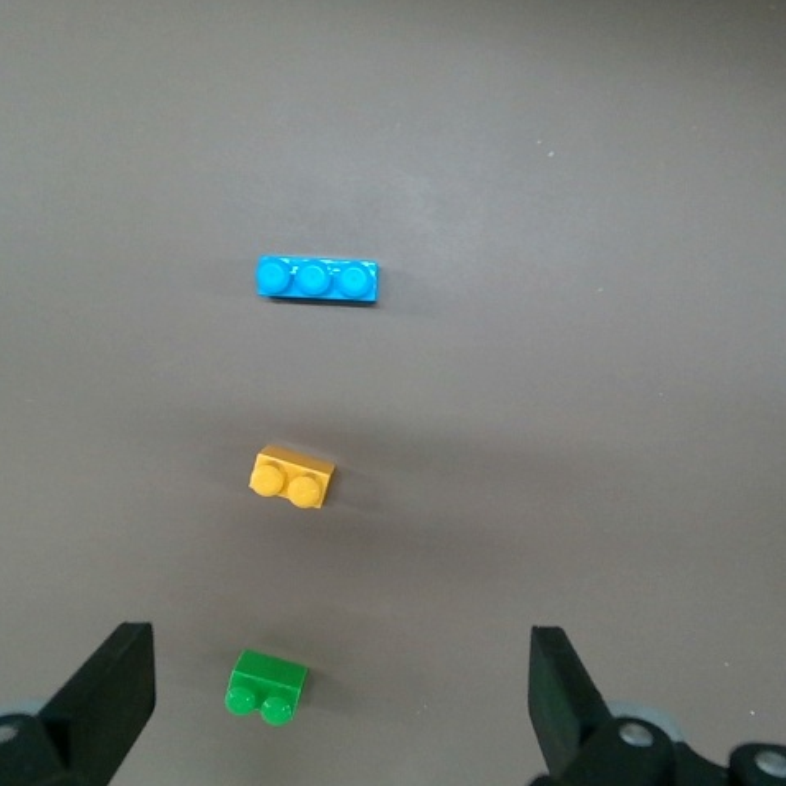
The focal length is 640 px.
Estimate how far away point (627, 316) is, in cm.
54.0
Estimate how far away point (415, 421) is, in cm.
55.9
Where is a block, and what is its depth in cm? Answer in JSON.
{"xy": [290, 474], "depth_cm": 52.6}
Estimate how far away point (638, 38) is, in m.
0.51
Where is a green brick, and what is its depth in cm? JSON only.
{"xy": [265, 683], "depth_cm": 55.5}
